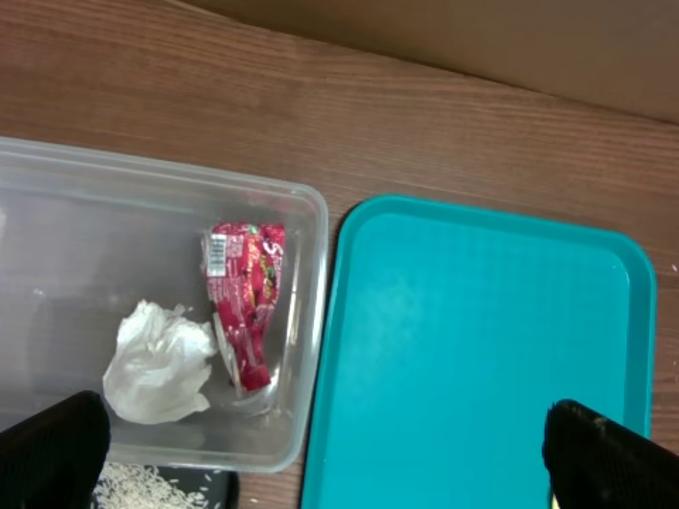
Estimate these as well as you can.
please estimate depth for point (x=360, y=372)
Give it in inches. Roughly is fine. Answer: It's roughly 16 in from the lens.
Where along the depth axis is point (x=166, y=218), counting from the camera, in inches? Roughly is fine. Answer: Around 15 in.
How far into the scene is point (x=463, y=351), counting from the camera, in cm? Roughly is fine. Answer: Its depth is about 42 cm.
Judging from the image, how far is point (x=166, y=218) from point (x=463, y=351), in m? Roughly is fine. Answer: Roughly 0.29 m.
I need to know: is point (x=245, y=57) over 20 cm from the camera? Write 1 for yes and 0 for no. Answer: 1
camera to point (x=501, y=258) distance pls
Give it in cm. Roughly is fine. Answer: Somewhere near 43 cm.
